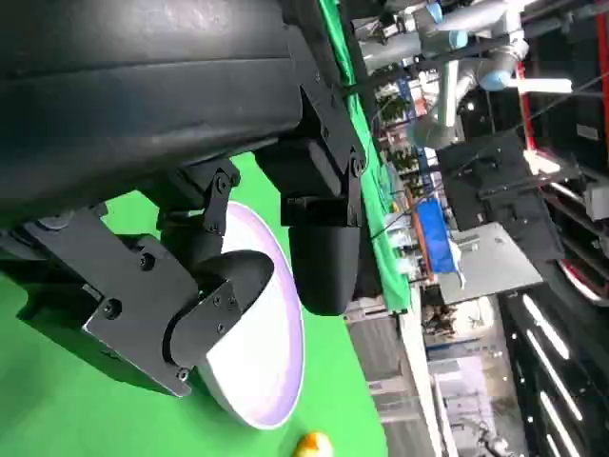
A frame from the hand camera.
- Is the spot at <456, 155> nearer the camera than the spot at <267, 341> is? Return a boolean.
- False
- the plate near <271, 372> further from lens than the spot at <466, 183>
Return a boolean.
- False
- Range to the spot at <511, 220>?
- 2.42 m
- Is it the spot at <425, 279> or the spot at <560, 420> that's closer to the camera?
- The spot at <425, 279>
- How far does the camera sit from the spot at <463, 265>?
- 1.66 m
